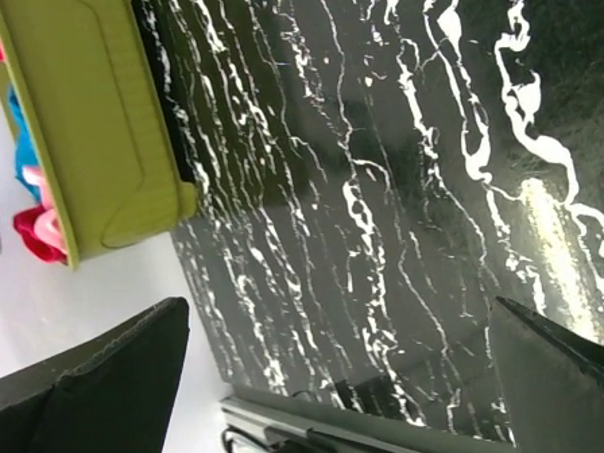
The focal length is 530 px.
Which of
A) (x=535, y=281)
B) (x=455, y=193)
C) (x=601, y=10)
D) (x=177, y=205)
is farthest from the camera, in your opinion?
(x=177, y=205)

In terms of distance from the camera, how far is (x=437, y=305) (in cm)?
35.4

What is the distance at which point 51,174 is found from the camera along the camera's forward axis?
600 millimetres

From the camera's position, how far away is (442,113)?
303 mm

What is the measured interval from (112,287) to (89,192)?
0.29m

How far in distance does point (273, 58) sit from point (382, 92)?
141 millimetres

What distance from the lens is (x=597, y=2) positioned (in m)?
0.21

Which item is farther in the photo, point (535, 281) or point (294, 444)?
point (294, 444)

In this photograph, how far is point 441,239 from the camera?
1.092 feet

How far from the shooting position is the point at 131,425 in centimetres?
11.2

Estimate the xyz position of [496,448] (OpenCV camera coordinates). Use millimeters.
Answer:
(133, 152, 347)

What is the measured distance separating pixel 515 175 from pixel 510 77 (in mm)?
50

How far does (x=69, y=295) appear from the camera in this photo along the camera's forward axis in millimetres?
845

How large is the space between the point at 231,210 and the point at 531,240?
0.41 meters

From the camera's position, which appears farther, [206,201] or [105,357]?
[206,201]

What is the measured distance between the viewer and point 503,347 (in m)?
0.13

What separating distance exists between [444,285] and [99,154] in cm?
45.7

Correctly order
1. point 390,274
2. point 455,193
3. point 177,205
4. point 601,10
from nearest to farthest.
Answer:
1. point 601,10
2. point 455,193
3. point 390,274
4. point 177,205

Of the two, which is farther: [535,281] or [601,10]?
[535,281]

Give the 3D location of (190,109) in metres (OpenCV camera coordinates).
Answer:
(-0.131, -0.138, 0.643)

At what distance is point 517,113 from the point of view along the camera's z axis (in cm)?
25.9

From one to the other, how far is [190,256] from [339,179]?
45.9cm

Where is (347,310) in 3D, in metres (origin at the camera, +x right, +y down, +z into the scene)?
(0.040, 0.074, 0.462)
